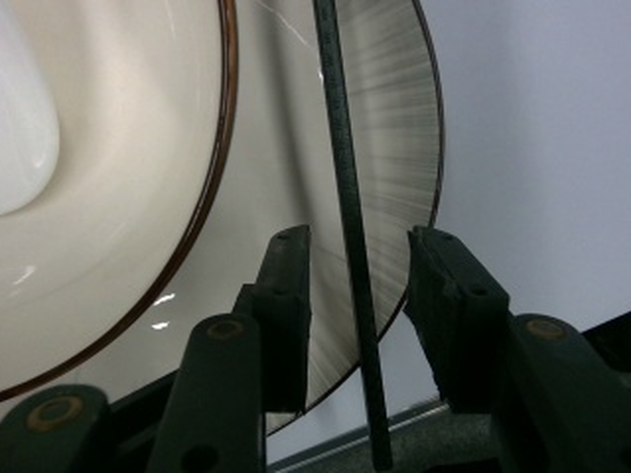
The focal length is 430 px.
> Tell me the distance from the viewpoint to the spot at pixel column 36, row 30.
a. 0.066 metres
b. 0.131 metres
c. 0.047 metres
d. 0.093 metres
d
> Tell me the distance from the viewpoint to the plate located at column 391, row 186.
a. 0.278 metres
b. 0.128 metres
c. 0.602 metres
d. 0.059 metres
b
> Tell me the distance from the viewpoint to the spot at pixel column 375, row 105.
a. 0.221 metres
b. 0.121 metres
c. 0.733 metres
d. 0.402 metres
b
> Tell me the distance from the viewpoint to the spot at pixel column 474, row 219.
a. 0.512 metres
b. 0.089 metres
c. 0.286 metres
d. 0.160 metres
d
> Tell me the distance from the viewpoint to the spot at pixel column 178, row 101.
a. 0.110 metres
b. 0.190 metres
a
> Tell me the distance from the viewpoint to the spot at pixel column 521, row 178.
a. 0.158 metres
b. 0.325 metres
a
